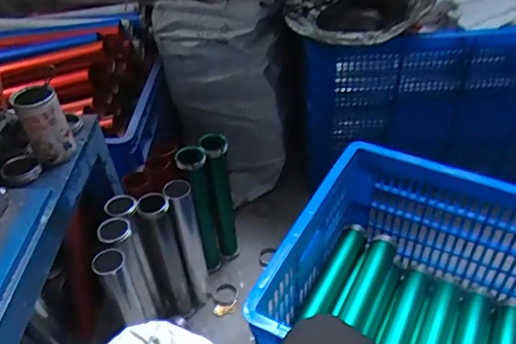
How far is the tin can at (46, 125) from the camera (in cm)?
70.4
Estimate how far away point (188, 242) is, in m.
0.957
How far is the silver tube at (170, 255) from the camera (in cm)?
98.1
